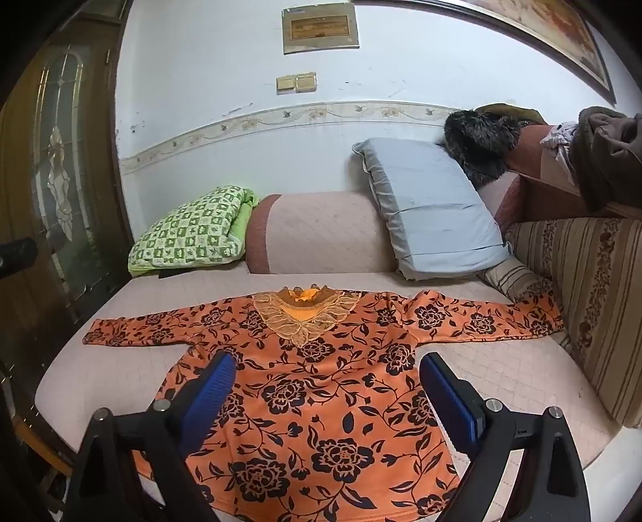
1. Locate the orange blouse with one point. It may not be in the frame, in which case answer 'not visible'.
(322, 385)
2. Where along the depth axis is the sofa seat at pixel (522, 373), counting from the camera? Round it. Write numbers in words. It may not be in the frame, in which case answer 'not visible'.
thirty-four centimetres
